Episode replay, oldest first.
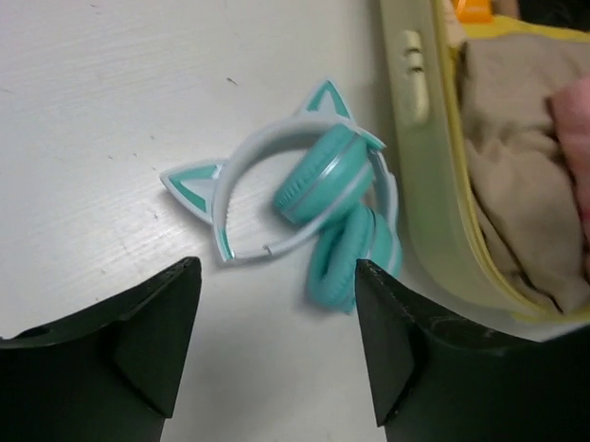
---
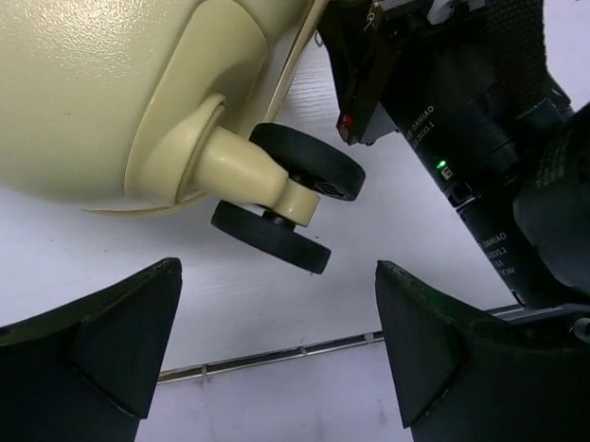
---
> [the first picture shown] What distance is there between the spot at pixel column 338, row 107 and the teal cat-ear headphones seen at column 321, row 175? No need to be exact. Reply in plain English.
Straight-line distance, the spot at pixel column 338, row 107 to the teal cat-ear headphones seen at column 321, row 175: 9 cm.
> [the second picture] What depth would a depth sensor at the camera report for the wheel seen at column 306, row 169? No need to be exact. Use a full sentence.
From where the picture was taken, the wheel seen at column 306, row 169 is about 14 cm away.
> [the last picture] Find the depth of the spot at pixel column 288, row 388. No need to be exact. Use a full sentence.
As far as I can tell, the spot at pixel column 288, row 388 is 35 cm from the camera.
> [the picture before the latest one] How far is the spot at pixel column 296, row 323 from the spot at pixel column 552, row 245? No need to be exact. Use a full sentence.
As the crow flies, the spot at pixel column 296, row 323 to the spot at pixel column 552, row 245 is 21 cm.
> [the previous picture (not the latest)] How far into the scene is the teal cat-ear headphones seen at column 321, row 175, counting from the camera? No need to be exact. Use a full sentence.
The teal cat-ear headphones seen at column 321, row 175 appear at a camera distance of 27 cm.
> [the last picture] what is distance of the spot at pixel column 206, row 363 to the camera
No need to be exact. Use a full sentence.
The depth at the spot at pixel column 206, row 363 is 34 cm.
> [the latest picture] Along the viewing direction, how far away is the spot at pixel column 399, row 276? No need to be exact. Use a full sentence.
The distance from the camera to the spot at pixel column 399, row 276 is 12 cm.
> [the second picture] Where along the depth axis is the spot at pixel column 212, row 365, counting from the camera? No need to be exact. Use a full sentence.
The spot at pixel column 212, row 365 appears at a camera distance of 34 cm.
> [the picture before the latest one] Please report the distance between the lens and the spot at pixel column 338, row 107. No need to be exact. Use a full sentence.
The spot at pixel column 338, row 107 is at a depth of 33 cm.
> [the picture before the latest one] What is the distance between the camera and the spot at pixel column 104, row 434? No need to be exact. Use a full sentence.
Measured from the camera, the spot at pixel column 104, row 434 is 8 cm away.
